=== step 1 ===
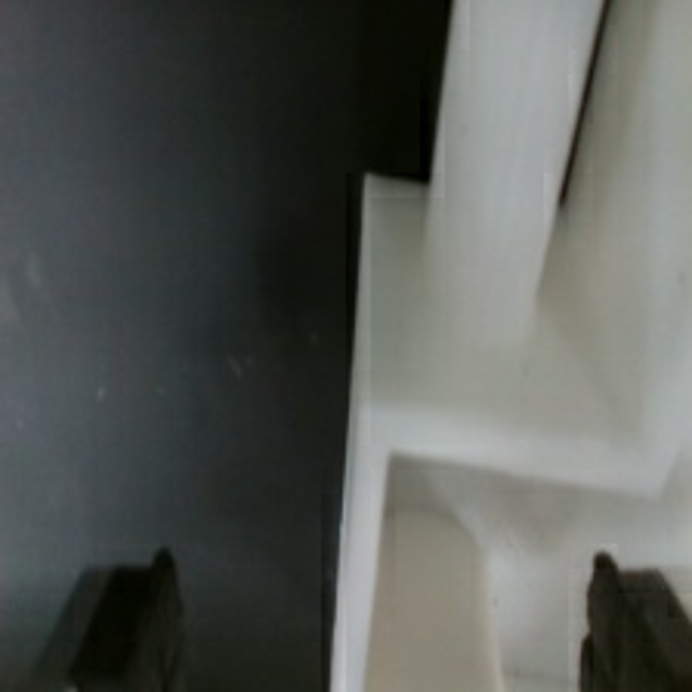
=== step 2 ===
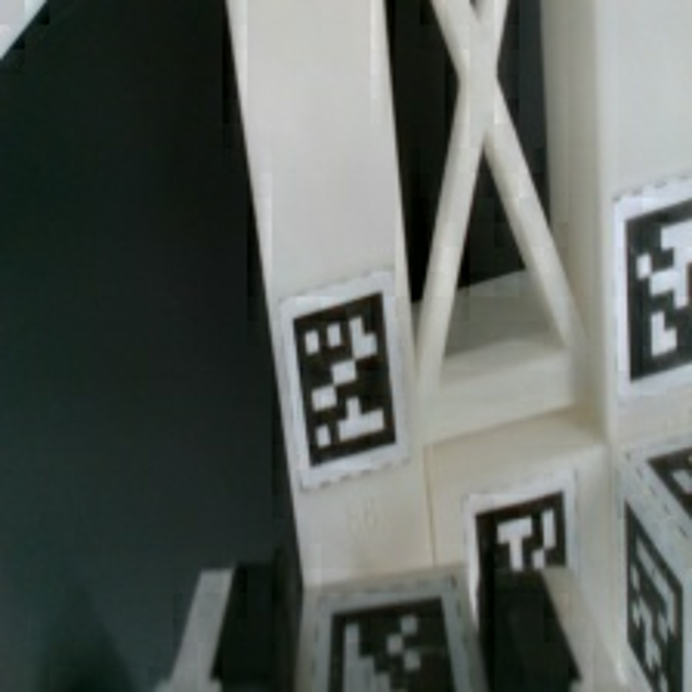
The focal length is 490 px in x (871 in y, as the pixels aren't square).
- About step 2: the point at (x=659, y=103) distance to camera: 0.099 m
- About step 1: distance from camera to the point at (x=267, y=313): 0.087 m
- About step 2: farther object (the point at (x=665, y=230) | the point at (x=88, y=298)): the point at (x=88, y=298)
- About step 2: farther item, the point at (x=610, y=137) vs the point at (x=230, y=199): the point at (x=230, y=199)
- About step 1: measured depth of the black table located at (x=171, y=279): 0.086 m
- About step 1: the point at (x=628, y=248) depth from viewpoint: 0.078 m
